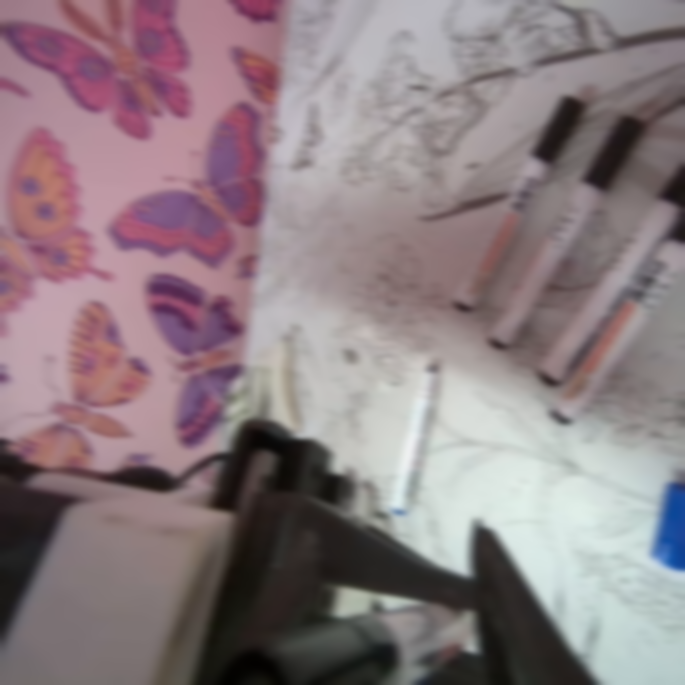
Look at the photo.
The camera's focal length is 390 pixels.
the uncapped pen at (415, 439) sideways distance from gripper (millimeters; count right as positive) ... 17
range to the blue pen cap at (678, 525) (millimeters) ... 176
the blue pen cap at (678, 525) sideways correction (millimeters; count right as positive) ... 130
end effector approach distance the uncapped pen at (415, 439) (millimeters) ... 186
